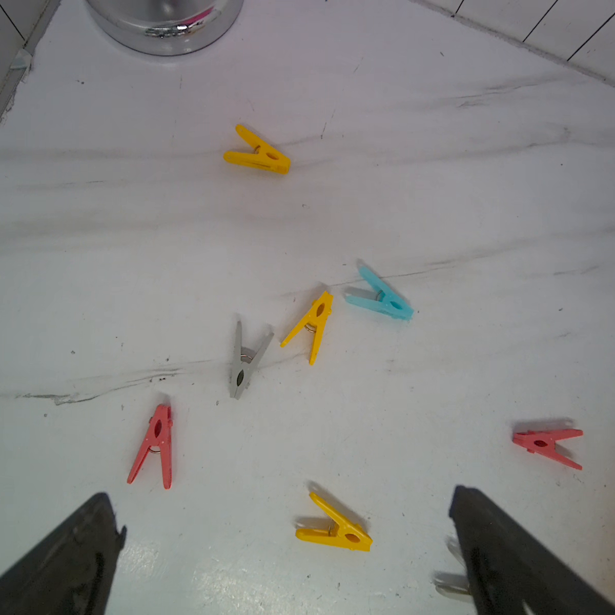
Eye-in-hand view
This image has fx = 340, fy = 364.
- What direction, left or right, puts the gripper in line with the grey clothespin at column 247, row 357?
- Left
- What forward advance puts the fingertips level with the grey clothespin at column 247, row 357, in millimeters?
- 166 mm
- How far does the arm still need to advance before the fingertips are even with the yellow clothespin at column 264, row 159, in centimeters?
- 25.3 cm
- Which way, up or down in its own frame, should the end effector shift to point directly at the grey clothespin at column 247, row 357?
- Down
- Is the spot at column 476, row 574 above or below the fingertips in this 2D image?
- Below
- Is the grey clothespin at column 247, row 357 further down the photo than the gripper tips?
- No
